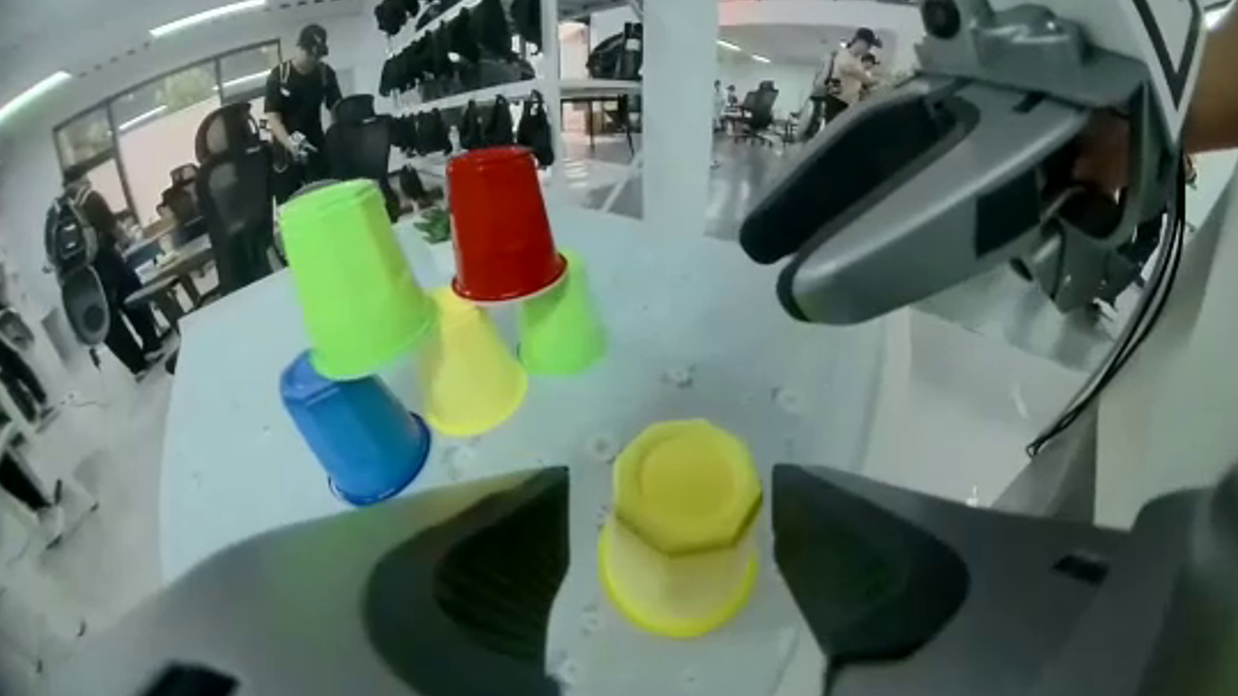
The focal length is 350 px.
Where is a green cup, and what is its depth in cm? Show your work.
Location: (561, 331)
Endpoints: (522, 313), (596, 313)
Size in the image = 596 − 522 = 74 px
Physical size ≈ 5.1 cm
Distance from the camera = focal length × physical size ÷ size in the image = 350 × 5.1 ÷ 74 = 24.1 cm
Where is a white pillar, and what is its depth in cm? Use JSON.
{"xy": [694, 10], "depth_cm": 110.3}
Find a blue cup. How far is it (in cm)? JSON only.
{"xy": [373, 446], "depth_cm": 14.1}
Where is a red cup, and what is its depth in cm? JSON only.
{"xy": [511, 258], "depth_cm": 17.7}
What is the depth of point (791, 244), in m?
0.144
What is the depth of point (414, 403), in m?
0.211
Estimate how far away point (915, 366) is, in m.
0.254
